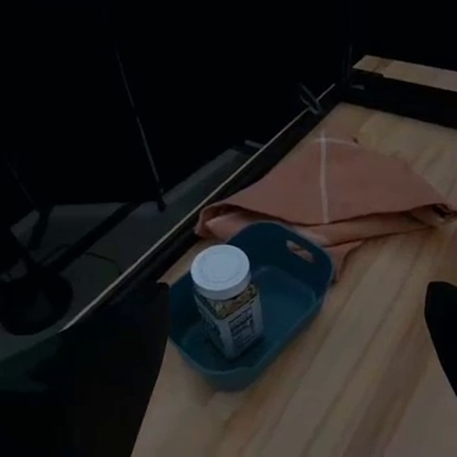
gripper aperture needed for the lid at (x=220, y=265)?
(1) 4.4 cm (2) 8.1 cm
1
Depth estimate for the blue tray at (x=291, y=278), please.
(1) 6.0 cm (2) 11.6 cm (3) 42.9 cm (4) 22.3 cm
3
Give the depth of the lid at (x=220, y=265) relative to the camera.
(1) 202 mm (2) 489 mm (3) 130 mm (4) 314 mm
4
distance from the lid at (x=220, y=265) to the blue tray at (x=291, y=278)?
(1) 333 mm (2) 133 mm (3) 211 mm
2
